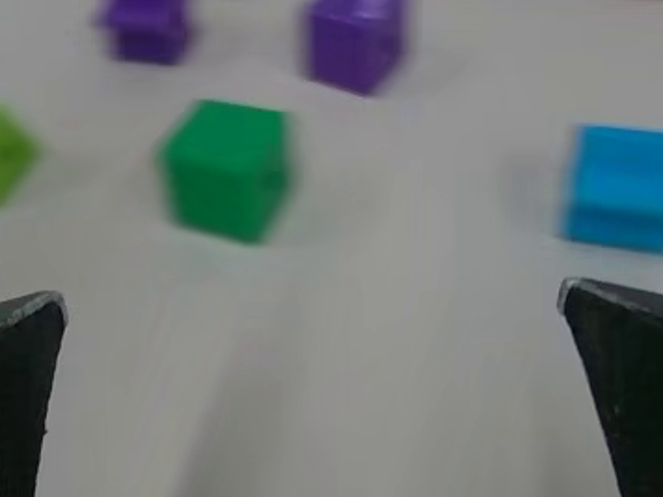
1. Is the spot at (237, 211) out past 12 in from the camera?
no
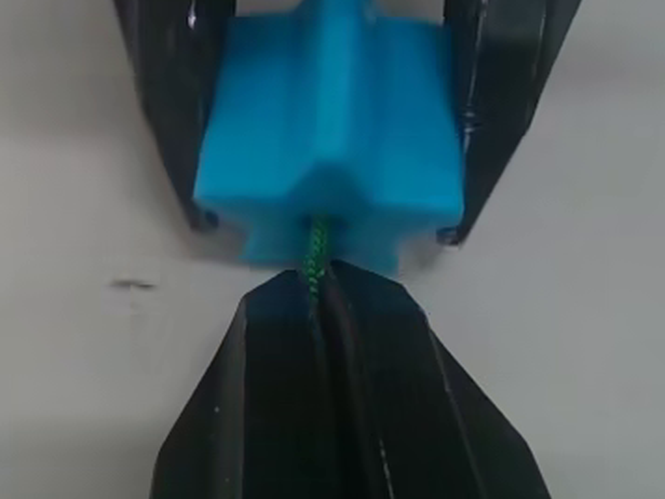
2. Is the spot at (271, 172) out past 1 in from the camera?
yes
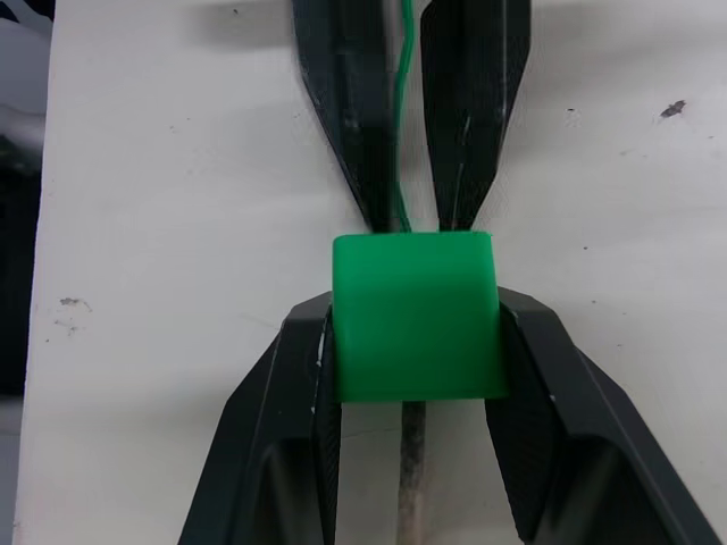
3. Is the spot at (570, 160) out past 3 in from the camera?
yes
